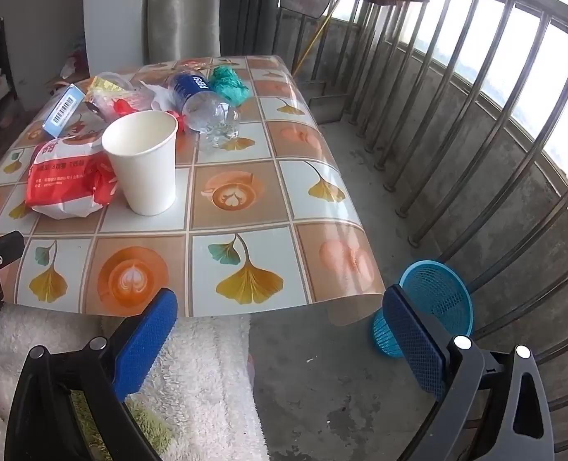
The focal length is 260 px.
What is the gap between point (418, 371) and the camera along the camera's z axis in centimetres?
6.9

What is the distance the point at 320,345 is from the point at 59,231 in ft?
2.10

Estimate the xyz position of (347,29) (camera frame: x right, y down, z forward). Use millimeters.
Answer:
(427, -1316, 1248)

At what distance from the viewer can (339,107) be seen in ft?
4.39

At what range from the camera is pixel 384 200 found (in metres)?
1.05

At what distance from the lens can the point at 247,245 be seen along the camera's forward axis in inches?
8.75

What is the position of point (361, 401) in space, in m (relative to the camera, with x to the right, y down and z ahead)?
(0.211, 0.463, 0.550)

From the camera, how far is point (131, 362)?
0.06m

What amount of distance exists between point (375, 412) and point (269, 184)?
2.174 feet

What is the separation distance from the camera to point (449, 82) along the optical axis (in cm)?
68.6

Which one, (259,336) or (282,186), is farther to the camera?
(259,336)

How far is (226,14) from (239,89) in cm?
73.3

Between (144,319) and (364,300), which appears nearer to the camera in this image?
(144,319)

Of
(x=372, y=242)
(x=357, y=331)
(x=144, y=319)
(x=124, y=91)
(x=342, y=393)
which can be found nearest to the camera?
(x=144, y=319)

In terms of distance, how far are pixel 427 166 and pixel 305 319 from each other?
2.300ft

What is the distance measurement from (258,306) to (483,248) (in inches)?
33.71

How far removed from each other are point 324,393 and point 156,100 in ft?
2.37

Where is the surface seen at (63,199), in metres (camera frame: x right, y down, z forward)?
(-0.215, -0.027, 0.178)

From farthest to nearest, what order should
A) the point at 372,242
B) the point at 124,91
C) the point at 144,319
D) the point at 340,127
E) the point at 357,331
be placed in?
the point at 340,127 > the point at 372,242 > the point at 357,331 > the point at 124,91 > the point at 144,319

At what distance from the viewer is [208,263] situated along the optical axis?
207 mm

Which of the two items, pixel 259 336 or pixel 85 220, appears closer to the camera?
pixel 85 220

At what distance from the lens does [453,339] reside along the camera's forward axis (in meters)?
0.06

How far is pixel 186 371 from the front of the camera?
175 mm
